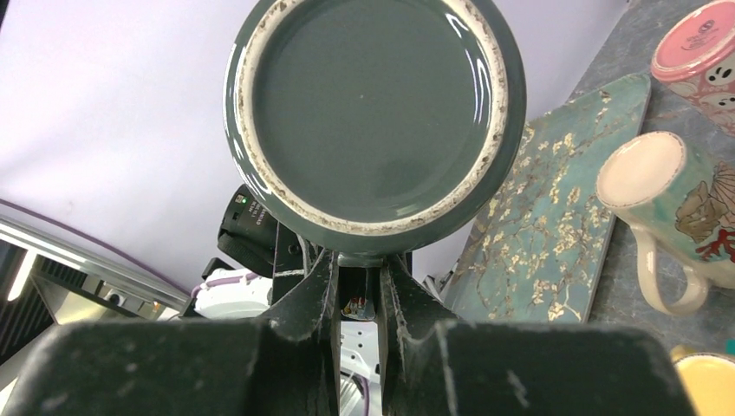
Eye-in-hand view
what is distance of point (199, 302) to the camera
48 cm.
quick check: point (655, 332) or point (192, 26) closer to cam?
Point (655, 332).
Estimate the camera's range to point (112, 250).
76 cm.
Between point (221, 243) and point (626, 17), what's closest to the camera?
Point (221, 243).
